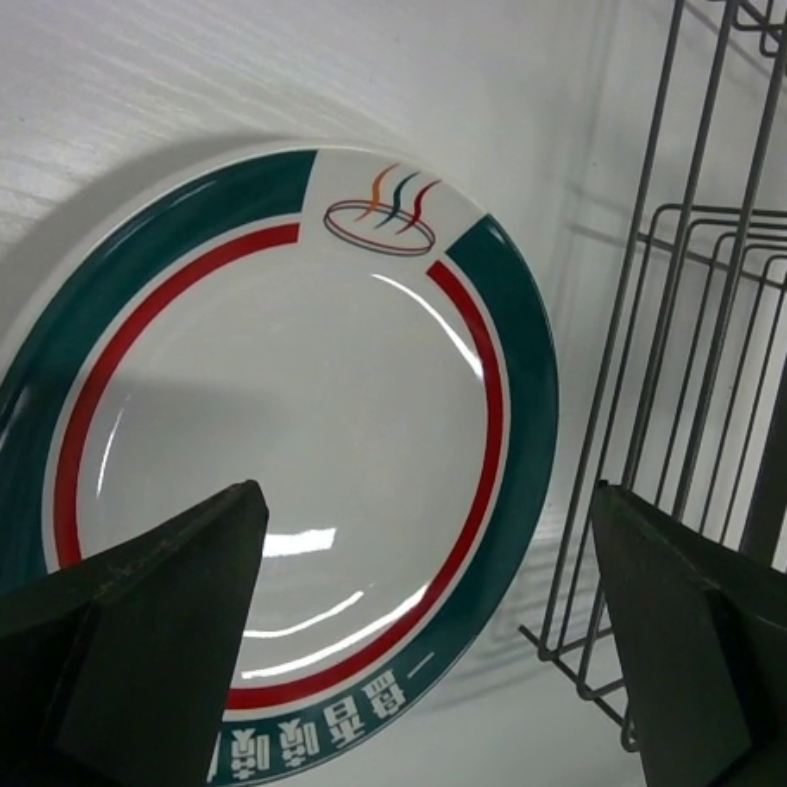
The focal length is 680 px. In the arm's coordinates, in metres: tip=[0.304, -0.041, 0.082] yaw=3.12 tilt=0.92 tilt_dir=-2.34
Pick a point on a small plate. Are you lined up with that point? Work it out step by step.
Small plate: at (304, 320)
Going straight down, the gripper lands at: (258, 430)
Gap right in the image ≈ 0.017 m
Gap up in the image ≈ 0.032 m
Image right, in the arm's axes = (cos(yaw), sin(yaw)) = (cos(3.12), sin(3.12)) = (-1.000, 0.022)
Image up, in the arm's axes = (-sin(yaw), cos(yaw)) = (-0.022, -1.000)
Move = gap right · image right + gap up · image up = 0.017 · (-1.000, 0.022) + 0.032 · (-0.022, -1.000) = (-0.018, -0.032) m
Target = tip + move = (0.304, -0.041) + (-0.018, -0.032) = (0.286, -0.073) m
Length of the move = √((-0.018)² + (-0.032)²) = 0.037 m
Lined up (within 0.02 m)? 0.037 ≥ 0.02, so no
